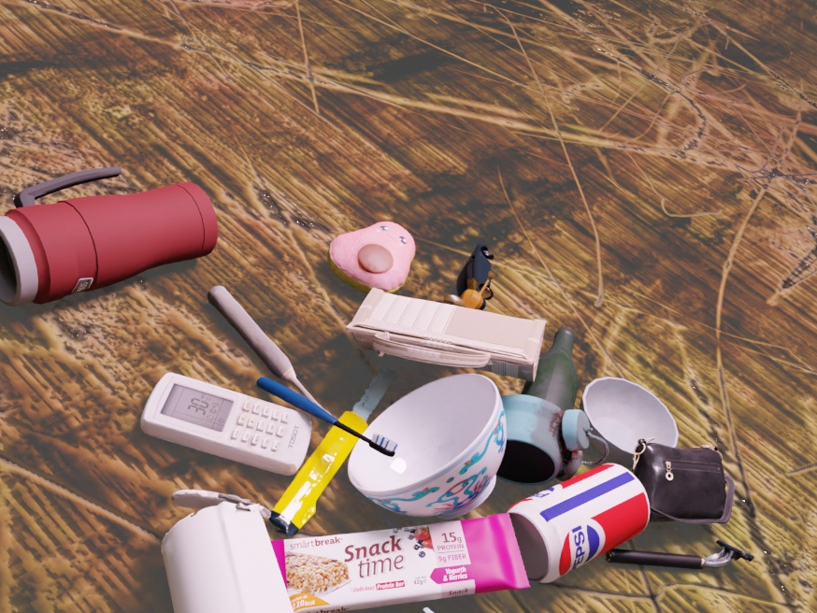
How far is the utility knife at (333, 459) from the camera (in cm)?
76.0
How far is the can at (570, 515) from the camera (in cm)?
74.8
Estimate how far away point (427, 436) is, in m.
0.692
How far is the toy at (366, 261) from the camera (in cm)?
94.3
